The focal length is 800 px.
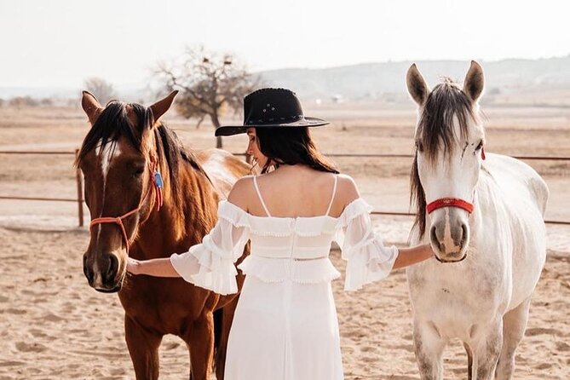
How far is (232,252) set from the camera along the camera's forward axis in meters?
2.74

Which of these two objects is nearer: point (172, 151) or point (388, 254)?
point (388, 254)

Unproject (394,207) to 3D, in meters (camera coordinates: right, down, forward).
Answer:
(1.88, 0.30, 13.70)

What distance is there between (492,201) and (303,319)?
1421mm

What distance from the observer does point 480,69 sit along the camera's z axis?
10.6 ft

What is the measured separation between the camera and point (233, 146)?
89.4 feet

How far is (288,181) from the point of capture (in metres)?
2.67

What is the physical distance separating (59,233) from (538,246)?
7981 millimetres

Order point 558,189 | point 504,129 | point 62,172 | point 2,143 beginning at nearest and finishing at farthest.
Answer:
1. point 558,189
2. point 62,172
3. point 2,143
4. point 504,129

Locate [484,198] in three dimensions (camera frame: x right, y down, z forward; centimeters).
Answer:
(92, 4, 369)

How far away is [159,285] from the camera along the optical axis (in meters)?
3.88

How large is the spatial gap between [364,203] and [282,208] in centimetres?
28

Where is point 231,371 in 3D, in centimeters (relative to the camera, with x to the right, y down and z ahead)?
(-19, 64, 280)

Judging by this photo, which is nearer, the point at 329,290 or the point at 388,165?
the point at 329,290

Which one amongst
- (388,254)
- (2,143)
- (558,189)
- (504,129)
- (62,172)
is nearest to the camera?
(388,254)

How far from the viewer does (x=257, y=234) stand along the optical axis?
2.71 meters

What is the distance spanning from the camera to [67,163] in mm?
22266

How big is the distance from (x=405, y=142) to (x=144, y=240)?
86.8ft

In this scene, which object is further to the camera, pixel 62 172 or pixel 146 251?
pixel 62 172

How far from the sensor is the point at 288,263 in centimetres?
271

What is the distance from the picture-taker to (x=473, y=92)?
3326mm

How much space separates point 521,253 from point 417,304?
754mm

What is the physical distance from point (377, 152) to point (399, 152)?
0.68 meters
